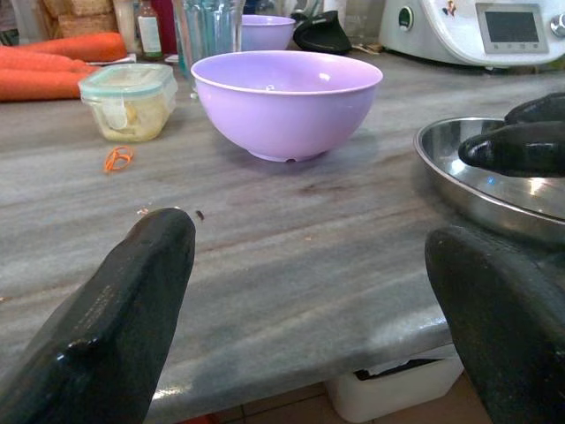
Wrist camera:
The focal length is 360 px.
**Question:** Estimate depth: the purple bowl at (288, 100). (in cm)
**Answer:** Around 20.9 cm

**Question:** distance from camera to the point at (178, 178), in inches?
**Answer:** Around 9.9 in

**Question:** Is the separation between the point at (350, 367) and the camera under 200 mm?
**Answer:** Yes

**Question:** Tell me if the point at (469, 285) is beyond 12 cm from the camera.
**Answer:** No

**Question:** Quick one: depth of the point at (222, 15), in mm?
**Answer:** Around 368 mm

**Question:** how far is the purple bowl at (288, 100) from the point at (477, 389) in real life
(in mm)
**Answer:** Around 172 mm

